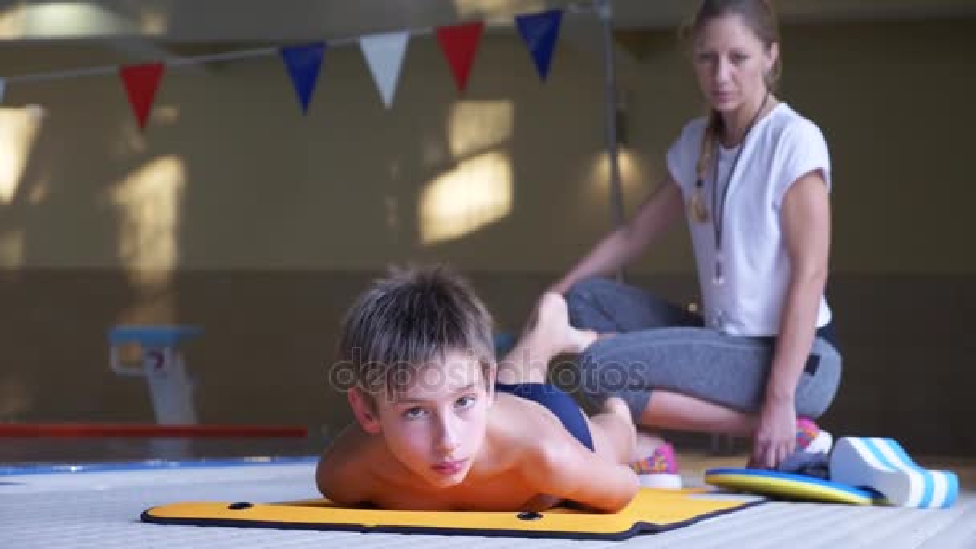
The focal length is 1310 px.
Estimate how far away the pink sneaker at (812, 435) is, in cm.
270.7
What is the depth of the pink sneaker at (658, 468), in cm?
279.7
